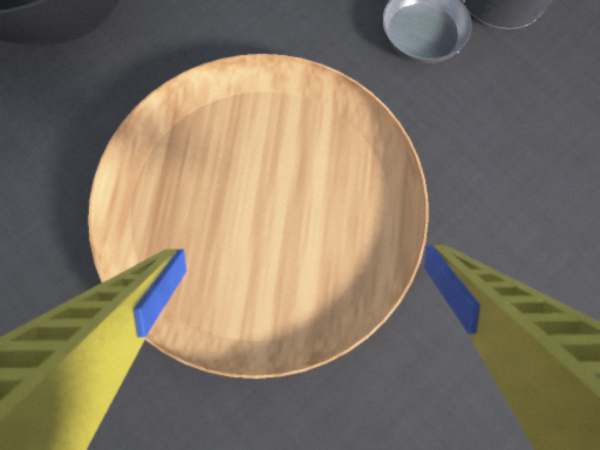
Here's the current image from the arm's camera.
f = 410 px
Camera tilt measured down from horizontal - 75°
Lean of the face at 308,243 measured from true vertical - 90°
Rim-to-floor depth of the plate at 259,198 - 1.2 centimeters
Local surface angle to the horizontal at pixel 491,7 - 90°
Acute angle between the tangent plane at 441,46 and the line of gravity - 90°
